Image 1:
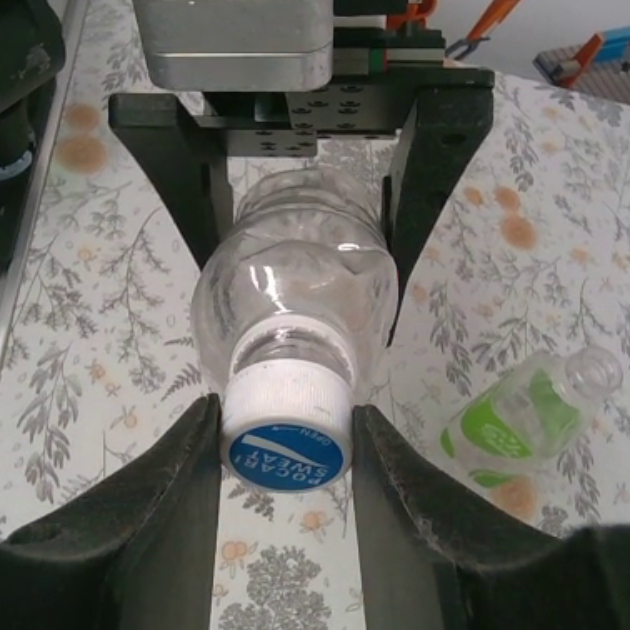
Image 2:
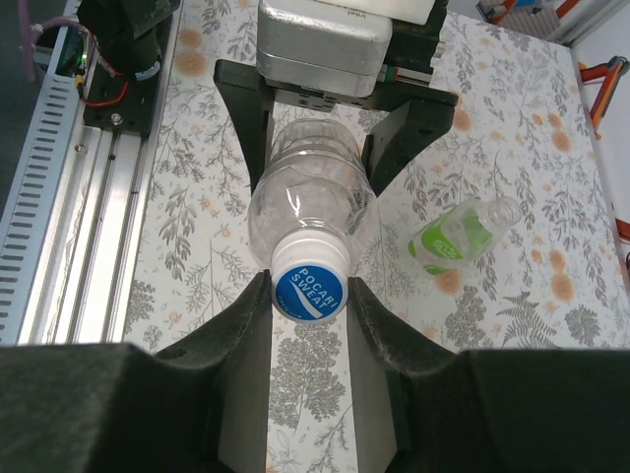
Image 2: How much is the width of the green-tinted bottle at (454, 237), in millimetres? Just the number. 59
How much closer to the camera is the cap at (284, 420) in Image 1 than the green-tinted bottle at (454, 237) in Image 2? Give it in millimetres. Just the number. 269
